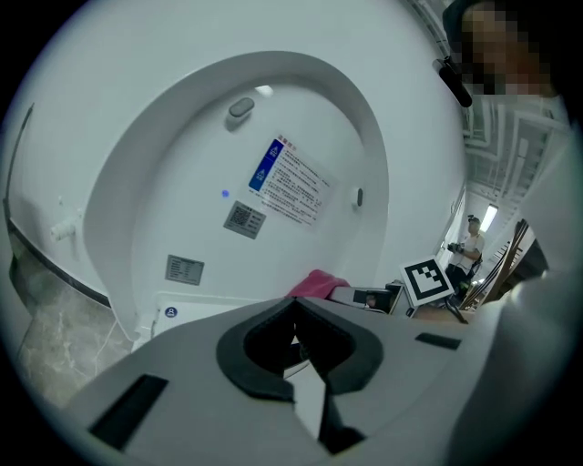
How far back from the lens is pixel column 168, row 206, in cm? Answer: about 12.8 cm
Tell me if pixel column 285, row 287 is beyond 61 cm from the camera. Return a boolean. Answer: false
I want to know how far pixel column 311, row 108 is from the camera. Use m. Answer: about 0.182 m
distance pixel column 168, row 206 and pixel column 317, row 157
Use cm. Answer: about 22.5 cm
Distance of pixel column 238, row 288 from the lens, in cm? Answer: about 20.0 cm
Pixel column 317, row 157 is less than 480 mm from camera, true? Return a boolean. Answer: true
